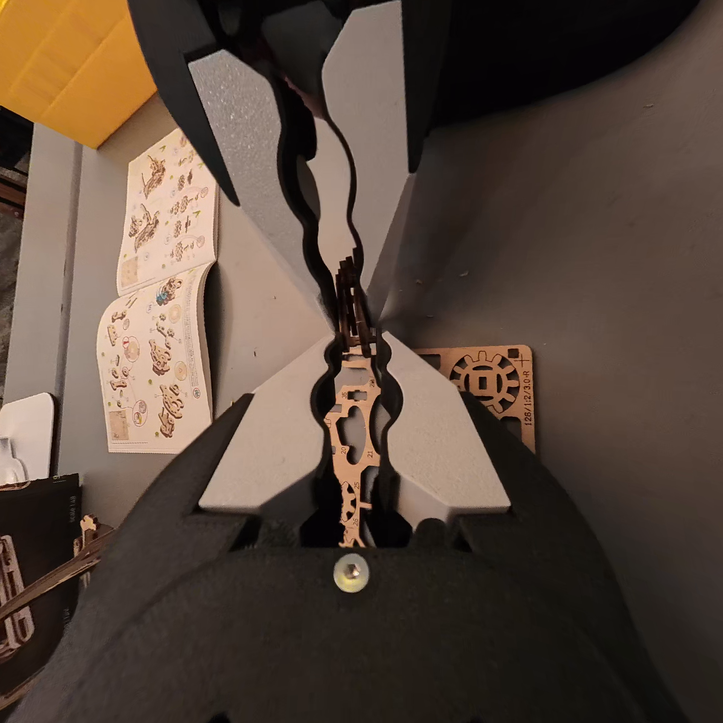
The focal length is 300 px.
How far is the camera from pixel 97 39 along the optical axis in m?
0.270

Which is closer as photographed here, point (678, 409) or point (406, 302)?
point (678, 409)

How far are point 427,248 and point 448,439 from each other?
120mm

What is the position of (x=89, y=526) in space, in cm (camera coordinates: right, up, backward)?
(-19.7, -11.9, -22.0)

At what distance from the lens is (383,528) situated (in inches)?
6.16

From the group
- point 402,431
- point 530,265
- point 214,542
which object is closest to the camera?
point 214,542

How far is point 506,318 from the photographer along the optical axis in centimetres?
14.4

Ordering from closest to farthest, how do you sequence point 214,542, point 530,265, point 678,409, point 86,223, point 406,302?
1. point 214,542
2. point 678,409
3. point 530,265
4. point 406,302
5. point 86,223

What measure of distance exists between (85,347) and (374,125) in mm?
384

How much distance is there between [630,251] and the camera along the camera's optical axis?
0.126 meters

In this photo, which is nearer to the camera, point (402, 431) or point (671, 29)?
point (402, 431)

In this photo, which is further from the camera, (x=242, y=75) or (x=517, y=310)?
(x=517, y=310)

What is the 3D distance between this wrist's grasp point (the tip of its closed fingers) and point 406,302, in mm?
34

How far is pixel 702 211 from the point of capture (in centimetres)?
11.7

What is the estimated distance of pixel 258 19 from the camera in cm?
9.5

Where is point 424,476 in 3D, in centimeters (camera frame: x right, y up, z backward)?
(1.4, -2.6, -6.9)

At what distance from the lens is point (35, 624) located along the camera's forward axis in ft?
0.814

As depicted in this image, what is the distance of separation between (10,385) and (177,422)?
371 millimetres

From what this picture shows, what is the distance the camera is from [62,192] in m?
0.408

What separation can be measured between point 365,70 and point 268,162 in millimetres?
41

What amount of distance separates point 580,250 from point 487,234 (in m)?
0.041

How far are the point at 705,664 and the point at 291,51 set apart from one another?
0.256 metres

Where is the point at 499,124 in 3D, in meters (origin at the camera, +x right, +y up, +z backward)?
(0.071, 0.122, -0.156)

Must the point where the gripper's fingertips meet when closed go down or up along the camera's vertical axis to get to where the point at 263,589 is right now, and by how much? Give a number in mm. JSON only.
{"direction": "down", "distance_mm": 51}

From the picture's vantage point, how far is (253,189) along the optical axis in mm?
111

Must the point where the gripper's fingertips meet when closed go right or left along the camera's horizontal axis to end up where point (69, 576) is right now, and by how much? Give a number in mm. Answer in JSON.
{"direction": "left", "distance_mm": 179}

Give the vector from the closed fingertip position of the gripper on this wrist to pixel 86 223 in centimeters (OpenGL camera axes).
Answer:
(-33.0, 15.1, -21.1)
